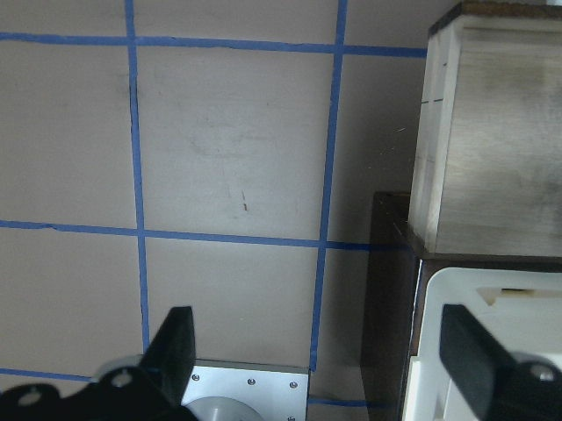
Operator: Depth reading at the dark cabinet near (386,290)?
Robot: approximately 41.1 centimeters
Operator: What depth does the camera see point (91,401) at?
Robot: approximately 9.4 centimeters
Operator: Is point (435,82) in excess of 80 centimeters from the lens? Reply YES or NO.
Robot: NO
Operator: which one closer to camera, point (166,132) or point (482,260)?
Robot: point (482,260)
